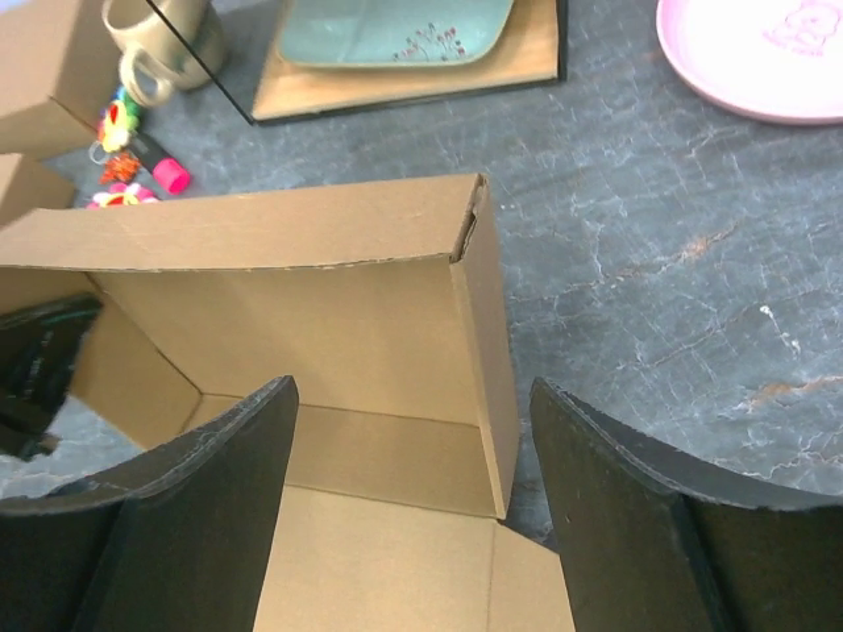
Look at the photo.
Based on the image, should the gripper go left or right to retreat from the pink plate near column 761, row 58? Left.
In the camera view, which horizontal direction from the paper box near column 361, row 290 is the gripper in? Right.
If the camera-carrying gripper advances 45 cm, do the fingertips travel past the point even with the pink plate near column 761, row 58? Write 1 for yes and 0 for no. 1
